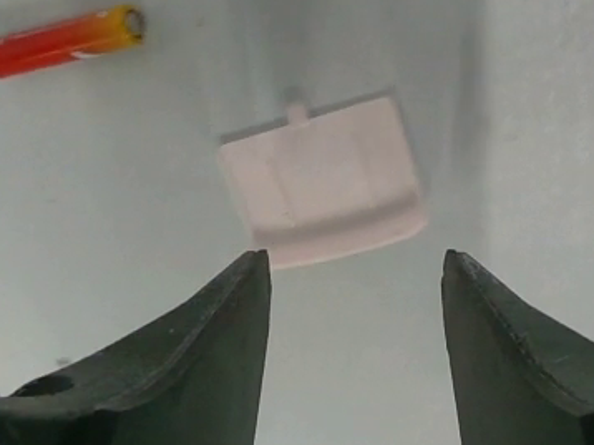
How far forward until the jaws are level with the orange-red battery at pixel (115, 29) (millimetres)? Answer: Approximately 49 millimetres.
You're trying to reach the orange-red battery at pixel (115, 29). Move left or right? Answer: Left.
